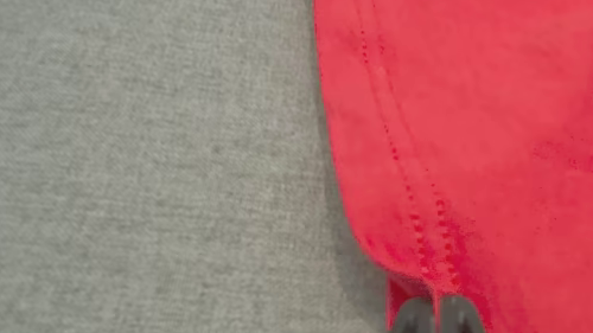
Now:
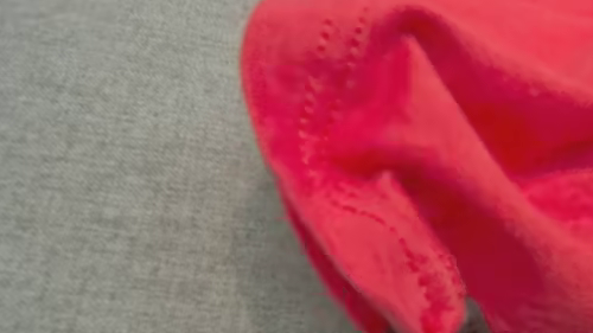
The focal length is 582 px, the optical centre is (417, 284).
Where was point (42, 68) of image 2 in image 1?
out of view
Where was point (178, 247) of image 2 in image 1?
out of view
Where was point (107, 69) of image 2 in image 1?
[28, 268]
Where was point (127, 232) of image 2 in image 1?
out of view
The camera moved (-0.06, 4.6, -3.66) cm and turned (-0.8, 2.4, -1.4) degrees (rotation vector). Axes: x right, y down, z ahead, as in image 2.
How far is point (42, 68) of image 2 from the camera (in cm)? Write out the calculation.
Match in image 1: out of view, so can't triangulate
Estimated depth ≈ 13.4 cm
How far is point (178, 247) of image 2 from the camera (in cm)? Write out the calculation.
Match in image 1: out of view, so can't triangulate
Estimated depth ≈ 11.6 cm
